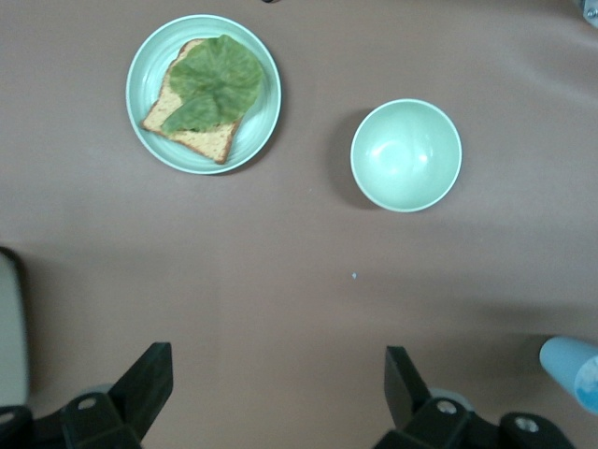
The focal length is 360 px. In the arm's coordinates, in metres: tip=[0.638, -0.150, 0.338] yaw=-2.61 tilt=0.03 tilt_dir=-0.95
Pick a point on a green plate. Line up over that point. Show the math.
Green plate: at (152, 60)
Where the gripper would land: (295, 258)
Gap right in the picture ≈ -0.178 m
Gap up in the picture ≈ 0.263 m
Picture right, in the arm's axes = (cos(yaw), sin(yaw)) = (cos(-2.61), sin(-2.61)) = (-0.862, -0.507)
Picture up, in the arm's axes = (-sin(yaw), cos(yaw)) = (0.507, -0.862)
Move = gap right × picture right + gap up × picture up = -0.178 × (-0.862, -0.507) + 0.263 × (0.507, -0.862) = (0.287, -0.136) m
Goal = tip + move = (0.638, -0.150) + (0.287, -0.136) = (0.925, -0.286) m
Distance to move = √(0.287² + (-0.136)²) = 0.318 m
Lined up before moving (within 0.02 m)? 0.318 ≥ 0.02, so no
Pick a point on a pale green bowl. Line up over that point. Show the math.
Pale green bowl: at (405, 149)
Where the gripper would land: (295, 258)
Gap right in the picture ≈ 0.149 m
Gap up in the picture ≈ 0.145 m
Picture right, in the arm's axes = (cos(yaw), sin(yaw)) = (cos(-2.61), sin(-2.61)) = (-0.862, -0.507)
Picture up, in the arm's axes = (-sin(yaw), cos(yaw)) = (0.507, -0.862)
Move = gap right × picture right + gap up × picture up = 0.149 × (-0.862, -0.507) + 0.145 × (0.507, -0.862) = (-0.055, -0.201) m
Goal = tip + move = (0.638, -0.150) + (-0.055, -0.201) = (0.583, -0.351) m
Distance to move = √((-0.055)² + (-0.201)²) = 0.208 m
Lined up before moving (within 0.02 m)? 0.208 ≥ 0.02, so no
